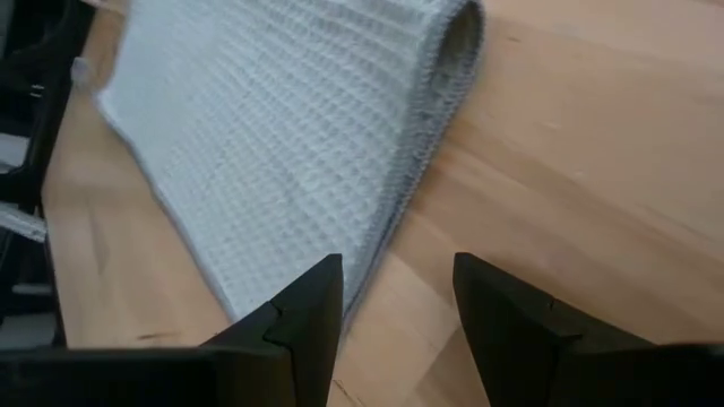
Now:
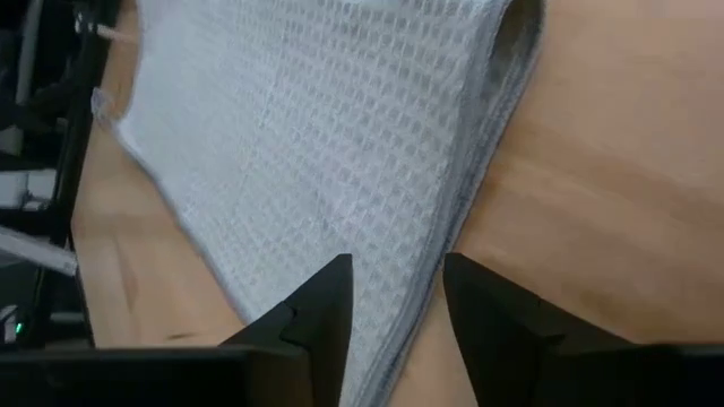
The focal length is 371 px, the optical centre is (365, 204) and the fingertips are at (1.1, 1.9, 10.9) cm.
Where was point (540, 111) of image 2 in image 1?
[477, 112]
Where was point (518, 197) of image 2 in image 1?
[456, 183]
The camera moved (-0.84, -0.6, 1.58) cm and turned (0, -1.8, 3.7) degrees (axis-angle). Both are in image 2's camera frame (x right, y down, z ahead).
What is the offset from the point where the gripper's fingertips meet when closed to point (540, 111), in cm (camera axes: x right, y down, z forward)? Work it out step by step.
In image 1: (477, 112)
Lens distortion: small
Corrected for the turn = (477, 112) rotated by (0, 1.8, -3.7) degrees = (484, 104)
Parallax in x = 484 - 540 = -56 px
Pixels from centre = 484 - 365 = 119 px
Depth = (focal length * move right - pixels from centre * move ahead) / parallax = (371 * (-0.84) - 119 * 1.58) / (-56) = (-311.64 - 188.02) / (-56) = -499.66 / (-56) = 8.9 cm
Right of the camera = (x - centre x) * depth / focal length = (540 - 365) * 8.9 / 371 = 4.2 cm
Down from the camera = (y - centre y) * depth / focal length = (111 - 204) * 8.9 / 371 = -2.2 cm
Offset = (right, down, depth) - fingertips = (4.2, -2.2, 8.9) - (1.1, 1.9, 10.9) = (3.1, -4.1, -2.0) cm
Would the fingertips close on that exact spot? no
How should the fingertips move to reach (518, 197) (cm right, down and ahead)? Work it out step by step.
In image 1: (456, 183)
Lens distortion: small
Corrected for the turn = (456, 183) rotated by (0, 1.8, -3.7) degrees = (467, 177)
Parallax in x = 467 - 518 = -51 px
Pixels from centre = 467 - 365 = 102 px
Depth = (focal length * move right - pixels from centre * move ahead) / parallax = (371 * (-0.84) - 102 * 1.58) / (-51) = (-311.64 - 161.16) / (-51) = -472.8 / (-51) = 9.3 cm
Right of the camera = (x - centre x) * depth / focal length = (518 - 365) * 9.3 / 371 = 3.8 cm
Down from the camera = (y - centre y) * depth / focal length = (197 - 204) * 9.3 / 371 = -0.2 cm
Offset = (right, down, depth) - fingertips = (3.8, -0.2, 9.3) - (1.1, 1.9, 10.9) = (2.7, -2.1, -1.6) cm
Would the fingertips close on that exact spot? no
